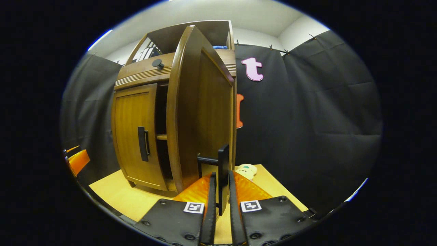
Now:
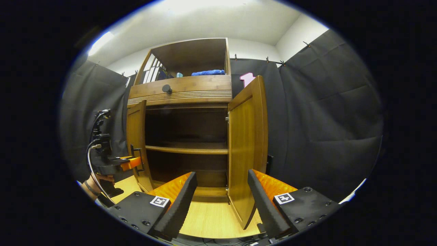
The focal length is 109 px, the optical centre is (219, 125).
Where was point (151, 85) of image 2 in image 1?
[141, 63]
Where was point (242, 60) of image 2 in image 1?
[244, 46]
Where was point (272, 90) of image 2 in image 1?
[275, 77]
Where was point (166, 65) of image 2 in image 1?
[161, 48]
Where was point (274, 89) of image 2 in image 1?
[277, 76]
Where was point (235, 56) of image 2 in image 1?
[236, 41]
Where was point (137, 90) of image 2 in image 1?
[126, 70]
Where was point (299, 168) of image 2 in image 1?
[303, 162]
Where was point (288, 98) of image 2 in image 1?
[292, 87]
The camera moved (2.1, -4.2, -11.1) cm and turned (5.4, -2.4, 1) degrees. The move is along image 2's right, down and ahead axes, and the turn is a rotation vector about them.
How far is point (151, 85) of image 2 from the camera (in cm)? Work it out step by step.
Match in image 1: (141, 63)
Lens distortion: too large to triangulate
Estimated depth ≈ 47.9 cm
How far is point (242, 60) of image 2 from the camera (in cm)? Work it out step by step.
Match in image 1: (244, 46)
Lens distortion: too large to triangulate
Estimated depth ≈ 110.0 cm
